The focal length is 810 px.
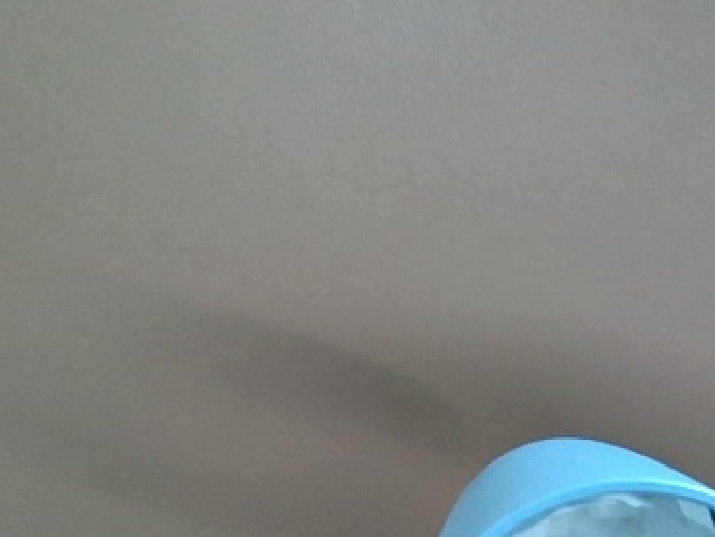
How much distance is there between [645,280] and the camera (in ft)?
0.91

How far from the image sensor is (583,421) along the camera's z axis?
28.5cm

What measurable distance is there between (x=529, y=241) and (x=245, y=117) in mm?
109

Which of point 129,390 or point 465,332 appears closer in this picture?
point 465,332

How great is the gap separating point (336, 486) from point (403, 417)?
3.7cm

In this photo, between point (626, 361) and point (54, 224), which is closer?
point (626, 361)

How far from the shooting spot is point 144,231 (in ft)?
1.00

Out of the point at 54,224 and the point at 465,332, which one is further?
the point at 54,224

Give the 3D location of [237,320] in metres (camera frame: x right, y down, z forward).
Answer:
(-0.043, 0.019, 0.303)

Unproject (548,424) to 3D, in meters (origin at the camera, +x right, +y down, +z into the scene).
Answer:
(0.070, 0.057, 0.287)

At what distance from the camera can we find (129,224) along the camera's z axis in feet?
1.00

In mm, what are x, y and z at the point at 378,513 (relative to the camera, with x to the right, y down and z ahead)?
(8, 93, 301)

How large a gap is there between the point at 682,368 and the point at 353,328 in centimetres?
12.1

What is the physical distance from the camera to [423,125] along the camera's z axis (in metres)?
0.28

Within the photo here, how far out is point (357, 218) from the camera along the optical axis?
0.958 ft

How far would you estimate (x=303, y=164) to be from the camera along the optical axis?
29.3 cm

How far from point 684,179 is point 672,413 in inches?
3.33

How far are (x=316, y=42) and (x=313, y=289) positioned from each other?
0.280 ft

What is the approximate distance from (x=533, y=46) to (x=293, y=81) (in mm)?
84

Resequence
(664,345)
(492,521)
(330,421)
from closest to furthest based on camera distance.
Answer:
(492,521)
(664,345)
(330,421)

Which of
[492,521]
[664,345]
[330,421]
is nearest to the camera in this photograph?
[492,521]

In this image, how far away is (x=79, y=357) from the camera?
314mm

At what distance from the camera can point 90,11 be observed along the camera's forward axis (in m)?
0.30
